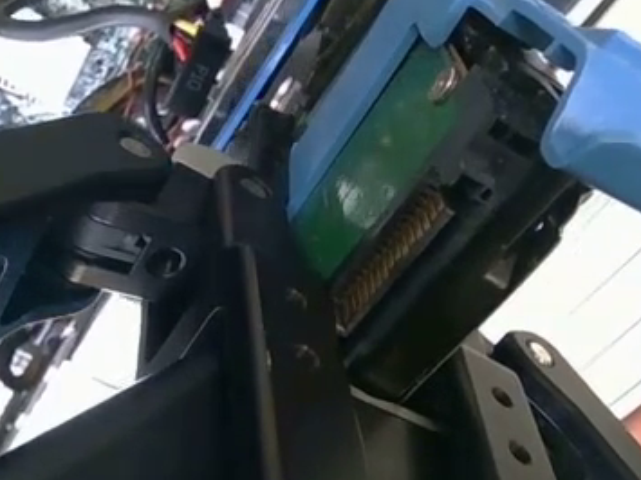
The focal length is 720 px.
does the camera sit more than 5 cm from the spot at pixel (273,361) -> Yes
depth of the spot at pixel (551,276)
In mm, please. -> Estimated at 451 mm.
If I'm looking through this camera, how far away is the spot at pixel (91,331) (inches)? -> Roughly 10.8 in.
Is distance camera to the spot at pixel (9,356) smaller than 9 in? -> No
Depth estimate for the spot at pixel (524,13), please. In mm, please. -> 96 mm or so.
